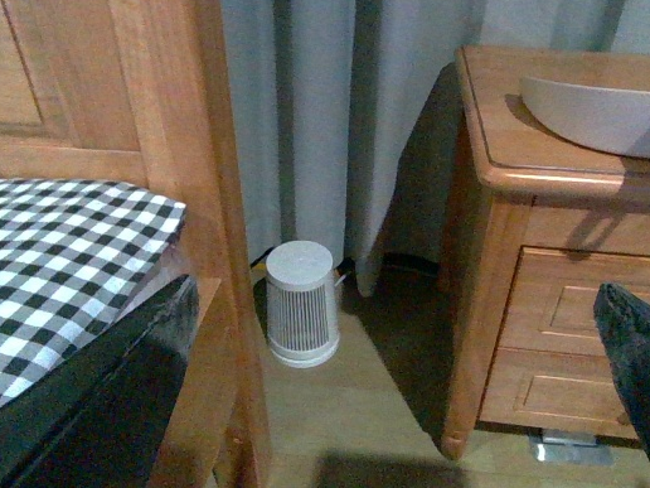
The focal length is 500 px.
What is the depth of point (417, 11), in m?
0.722
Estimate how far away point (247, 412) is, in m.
0.557
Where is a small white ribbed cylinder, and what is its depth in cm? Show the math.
Pixel: (299, 302)
Edges: (298, 241), (305, 368)
Apparent size = √((305 - 298)² + (368 - 241)²) = 127 px
Real size ≈ 22.7 cm
Depth = focal length · real size / apparent size = 500 · 22.7 / 127 = 89.4 cm
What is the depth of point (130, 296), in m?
0.315
